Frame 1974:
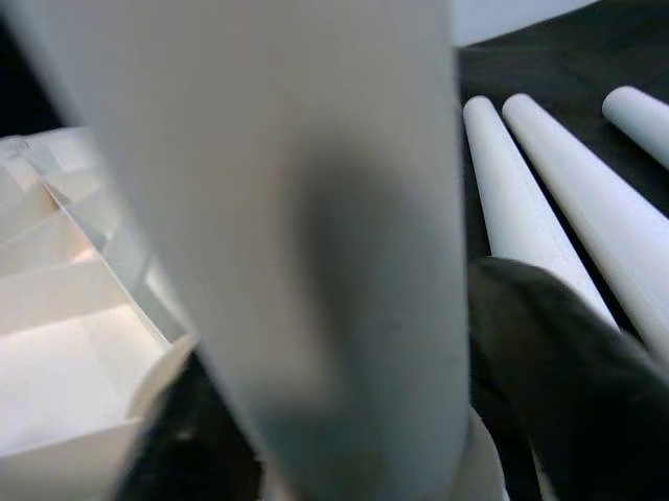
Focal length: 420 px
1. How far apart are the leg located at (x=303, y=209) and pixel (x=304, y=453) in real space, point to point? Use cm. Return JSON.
{"result_cm": 3.6}
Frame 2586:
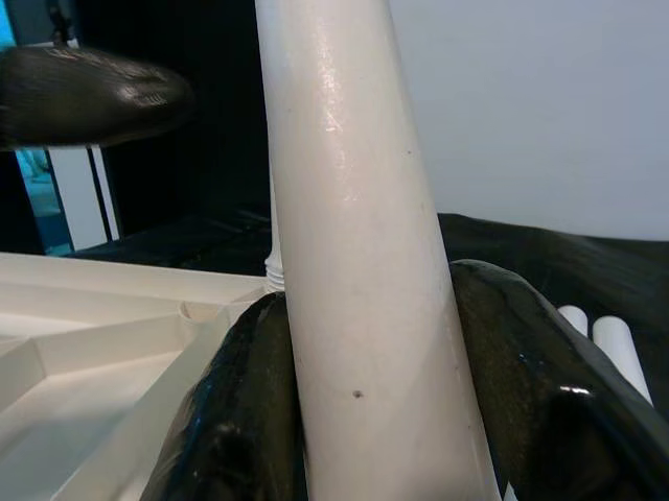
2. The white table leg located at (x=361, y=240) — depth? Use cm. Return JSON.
{"result_cm": 7.8}
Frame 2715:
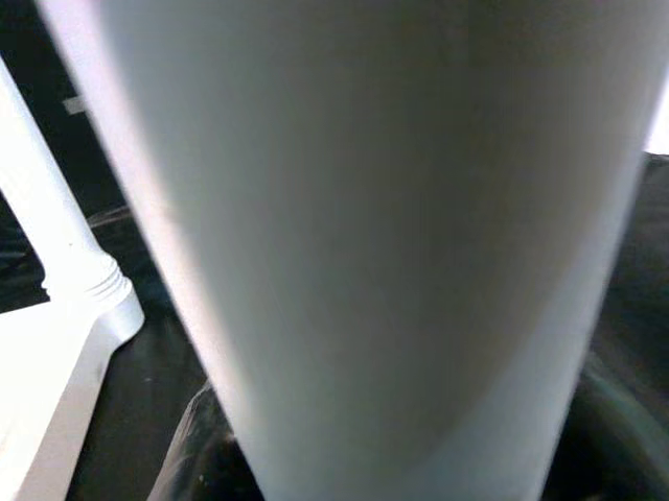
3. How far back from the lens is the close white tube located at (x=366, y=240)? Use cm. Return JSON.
{"result_cm": 3.6}
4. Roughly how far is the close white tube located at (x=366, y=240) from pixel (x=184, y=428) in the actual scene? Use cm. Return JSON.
{"result_cm": 4.7}
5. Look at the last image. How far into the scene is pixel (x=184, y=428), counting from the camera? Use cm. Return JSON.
{"result_cm": 6.4}
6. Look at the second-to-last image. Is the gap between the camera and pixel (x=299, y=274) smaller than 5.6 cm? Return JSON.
{"result": false}
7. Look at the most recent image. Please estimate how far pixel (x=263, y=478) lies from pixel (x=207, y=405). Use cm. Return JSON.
{"result_cm": 1.4}
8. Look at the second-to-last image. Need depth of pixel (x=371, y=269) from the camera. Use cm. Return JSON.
{"result_cm": 7.7}
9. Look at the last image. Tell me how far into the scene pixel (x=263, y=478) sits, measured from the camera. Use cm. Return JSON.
{"result_cm": 6.1}
